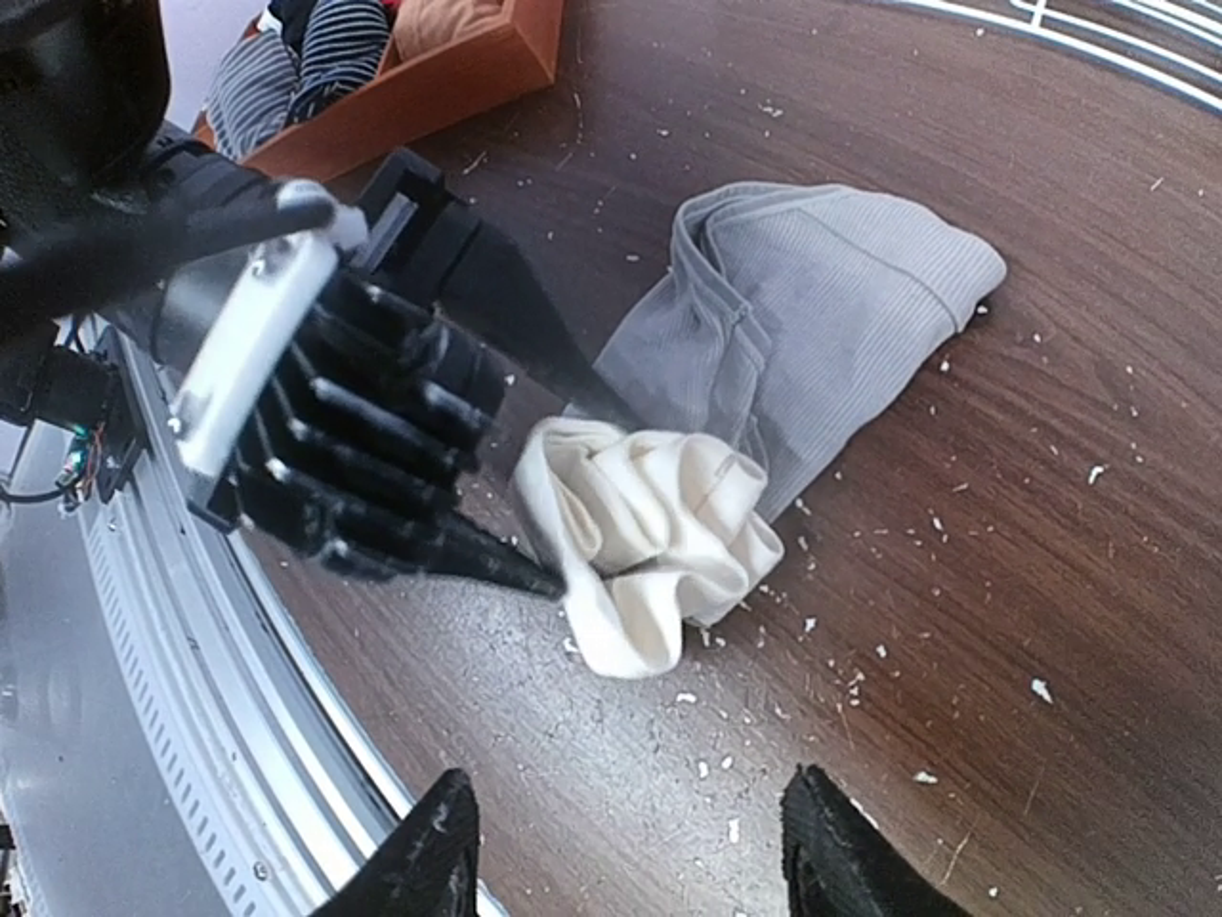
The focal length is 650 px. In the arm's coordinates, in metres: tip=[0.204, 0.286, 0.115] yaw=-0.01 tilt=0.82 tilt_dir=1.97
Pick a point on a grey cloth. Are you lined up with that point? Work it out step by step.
Grey cloth: at (804, 300)
Spot straight below the gripper: (765, 732)
Gap right in the image ≈ 0.026 m
Gap up in the image ≈ 0.140 m
Image right, in the arm's axes = (cos(yaw), sin(yaw)) = (cos(-0.01), sin(-0.01)) = (1.000, -0.010)
Image up, in the arm's axes = (-sin(yaw), cos(yaw)) = (0.010, 1.000)
Move = gap right * image right + gap up * image up = 0.026 * (1.000, -0.010) + 0.140 * (0.010, 1.000) = (0.027, 0.140) m
Goal = tip + move = (0.204, 0.286) + (0.027, 0.140) = (0.231, 0.426) m
Length of the move = sqrt(0.027^2 + 0.140^2) = 0.143 m
Lined up (within 0.02 m)? 0.143 >= 0.02, so no
